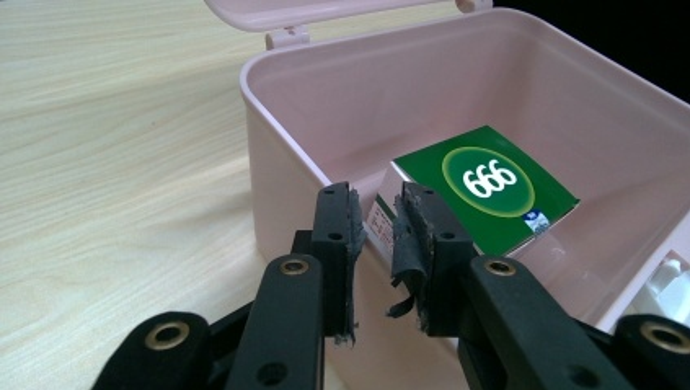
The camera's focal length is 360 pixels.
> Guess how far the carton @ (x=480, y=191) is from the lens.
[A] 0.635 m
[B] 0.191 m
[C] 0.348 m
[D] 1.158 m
B
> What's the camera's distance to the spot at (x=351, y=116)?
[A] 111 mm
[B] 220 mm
B
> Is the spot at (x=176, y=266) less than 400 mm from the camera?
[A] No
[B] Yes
B
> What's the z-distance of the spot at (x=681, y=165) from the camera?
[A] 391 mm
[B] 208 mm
B
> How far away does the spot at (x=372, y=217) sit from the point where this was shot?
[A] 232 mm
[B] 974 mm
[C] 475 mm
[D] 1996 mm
A
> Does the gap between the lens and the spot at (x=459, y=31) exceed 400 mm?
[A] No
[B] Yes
A
